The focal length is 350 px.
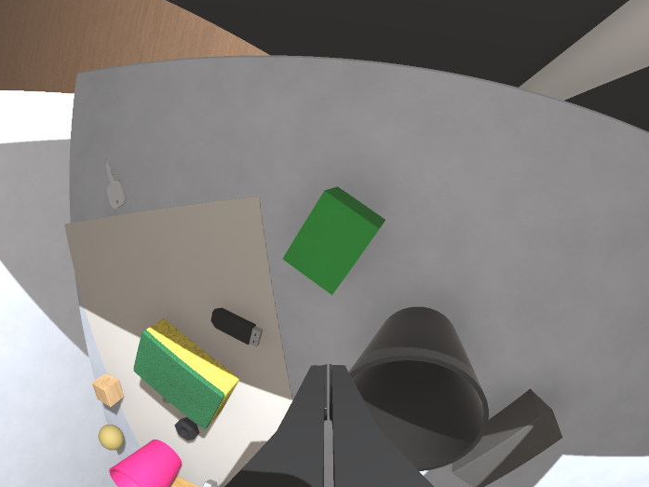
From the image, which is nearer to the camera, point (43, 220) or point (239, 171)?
point (239, 171)

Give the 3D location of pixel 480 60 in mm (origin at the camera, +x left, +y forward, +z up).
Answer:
(-278, 517, 325)

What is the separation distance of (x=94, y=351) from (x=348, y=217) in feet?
1.37

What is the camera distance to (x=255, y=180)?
0.26 m

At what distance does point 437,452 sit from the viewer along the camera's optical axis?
183mm

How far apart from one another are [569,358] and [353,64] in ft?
0.92

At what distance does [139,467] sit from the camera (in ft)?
1.10

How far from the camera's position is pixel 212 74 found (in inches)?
9.96

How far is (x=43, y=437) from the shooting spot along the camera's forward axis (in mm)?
600

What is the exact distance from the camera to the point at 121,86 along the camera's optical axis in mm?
282

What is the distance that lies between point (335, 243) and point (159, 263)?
19.2 cm

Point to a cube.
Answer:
[108, 389]

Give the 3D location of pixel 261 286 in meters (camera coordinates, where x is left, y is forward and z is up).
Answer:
(0.052, 0.283, -0.035)

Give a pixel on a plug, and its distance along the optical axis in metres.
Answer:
(236, 327), 0.287 metres

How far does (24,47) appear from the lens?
1.50 meters

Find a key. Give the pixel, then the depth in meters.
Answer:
[115, 190], 0.307 meters

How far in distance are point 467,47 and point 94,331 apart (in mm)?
697

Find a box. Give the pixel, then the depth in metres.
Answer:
[509,441], 0.213 metres

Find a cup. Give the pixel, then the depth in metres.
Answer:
[421, 390], 0.242 metres

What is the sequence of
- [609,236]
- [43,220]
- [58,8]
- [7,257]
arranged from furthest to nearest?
[58,8]
[43,220]
[7,257]
[609,236]

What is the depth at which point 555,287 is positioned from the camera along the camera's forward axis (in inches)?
8.48

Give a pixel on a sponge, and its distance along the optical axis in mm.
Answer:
(183,372), 291 mm

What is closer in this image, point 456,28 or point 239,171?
point 239,171
